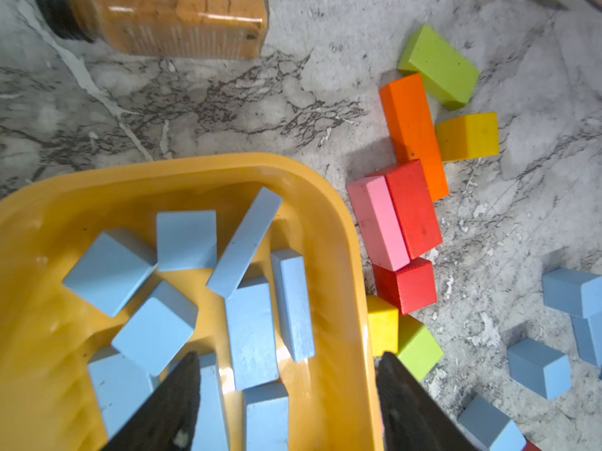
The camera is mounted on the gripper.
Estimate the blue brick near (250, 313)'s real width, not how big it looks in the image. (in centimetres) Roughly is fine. I'd put it at 3 centimetres.
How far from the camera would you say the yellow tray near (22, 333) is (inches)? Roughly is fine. 5 inches from the camera.
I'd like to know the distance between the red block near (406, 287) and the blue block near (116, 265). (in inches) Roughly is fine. It comes to 7 inches.
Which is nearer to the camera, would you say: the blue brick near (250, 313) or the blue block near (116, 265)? The closer one is the blue block.
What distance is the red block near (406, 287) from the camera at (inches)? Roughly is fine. 7 inches.
